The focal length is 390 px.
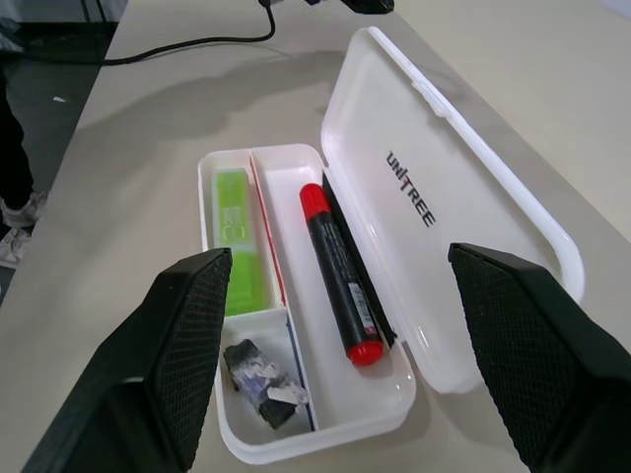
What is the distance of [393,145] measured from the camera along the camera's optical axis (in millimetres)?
202

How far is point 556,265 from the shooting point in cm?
11.4

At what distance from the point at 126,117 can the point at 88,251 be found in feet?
0.475

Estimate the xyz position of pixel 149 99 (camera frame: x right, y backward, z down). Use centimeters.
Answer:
(-14.2, -34.2, -12.2)

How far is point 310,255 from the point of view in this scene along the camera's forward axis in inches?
9.29

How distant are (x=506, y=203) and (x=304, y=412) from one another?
0.118m

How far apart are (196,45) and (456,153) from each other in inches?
14.12

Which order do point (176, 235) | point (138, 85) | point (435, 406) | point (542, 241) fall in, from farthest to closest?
point (138, 85) > point (176, 235) > point (435, 406) > point (542, 241)

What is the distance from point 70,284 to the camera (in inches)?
8.32

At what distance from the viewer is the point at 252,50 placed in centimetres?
41.0

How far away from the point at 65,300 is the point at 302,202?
0.469 feet

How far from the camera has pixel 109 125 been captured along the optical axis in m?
0.314

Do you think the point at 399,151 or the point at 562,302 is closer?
the point at 562,302

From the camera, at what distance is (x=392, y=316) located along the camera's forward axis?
0.195m

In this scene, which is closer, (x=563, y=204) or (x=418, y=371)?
(x=418, y=371)

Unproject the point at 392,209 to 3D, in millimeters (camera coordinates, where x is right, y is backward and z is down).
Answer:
(44, -206, -15)

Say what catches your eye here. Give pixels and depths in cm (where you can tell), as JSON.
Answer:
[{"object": "red marker", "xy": [342, 273], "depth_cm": 20.0}, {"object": "case", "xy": [434, 266]}]

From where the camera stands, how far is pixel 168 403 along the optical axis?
0.061 meters
